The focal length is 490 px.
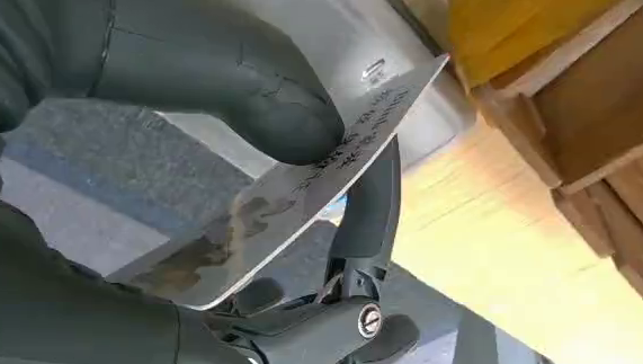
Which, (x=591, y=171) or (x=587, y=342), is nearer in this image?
(x=591, y=171)

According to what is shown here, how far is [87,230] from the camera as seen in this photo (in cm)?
152.3

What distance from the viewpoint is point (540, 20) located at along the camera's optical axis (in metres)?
0.118

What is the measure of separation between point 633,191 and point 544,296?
0.165 metres

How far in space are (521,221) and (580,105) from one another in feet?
0.456

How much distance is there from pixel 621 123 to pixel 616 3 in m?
0.032

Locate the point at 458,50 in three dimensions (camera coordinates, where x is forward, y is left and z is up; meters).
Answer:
(0.143, -0.040, 0.039)

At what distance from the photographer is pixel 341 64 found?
0.160 m

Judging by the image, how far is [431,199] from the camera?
25.0 centimetres

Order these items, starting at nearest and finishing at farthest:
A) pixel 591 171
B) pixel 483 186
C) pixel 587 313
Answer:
pixel 591 171, pixel 483 186, pixel 587 313

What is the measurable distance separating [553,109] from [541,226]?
0.141 m

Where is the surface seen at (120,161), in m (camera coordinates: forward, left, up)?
(1.313, 0.535, 0.053)

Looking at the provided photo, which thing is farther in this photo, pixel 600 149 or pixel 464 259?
pixel 464 259

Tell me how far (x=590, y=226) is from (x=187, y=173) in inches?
51.02

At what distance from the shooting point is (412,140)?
181 mm

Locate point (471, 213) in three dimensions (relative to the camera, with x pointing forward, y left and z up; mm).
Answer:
(258, -81, -17)

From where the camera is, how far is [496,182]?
0.790 feet

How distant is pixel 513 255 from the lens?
0.282m

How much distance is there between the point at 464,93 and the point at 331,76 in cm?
4.9

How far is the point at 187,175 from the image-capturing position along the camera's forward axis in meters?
1.351

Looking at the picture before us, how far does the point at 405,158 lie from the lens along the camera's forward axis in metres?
0.187

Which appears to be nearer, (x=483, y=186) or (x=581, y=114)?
(x=581, y=114)

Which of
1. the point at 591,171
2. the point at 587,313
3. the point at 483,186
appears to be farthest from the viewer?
the point at 587,313
